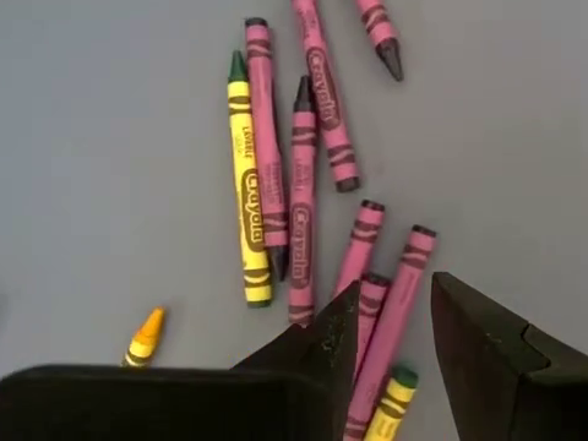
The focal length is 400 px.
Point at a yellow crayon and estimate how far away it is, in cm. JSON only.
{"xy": [256, 273], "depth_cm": 13.7}
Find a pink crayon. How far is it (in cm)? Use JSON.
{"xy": [390, 326], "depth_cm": 12.9}
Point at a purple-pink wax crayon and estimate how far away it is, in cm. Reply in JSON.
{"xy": [368, 222], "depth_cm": 13.0}
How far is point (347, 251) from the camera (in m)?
0.13
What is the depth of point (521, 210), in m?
0.13
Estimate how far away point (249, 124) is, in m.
0.14
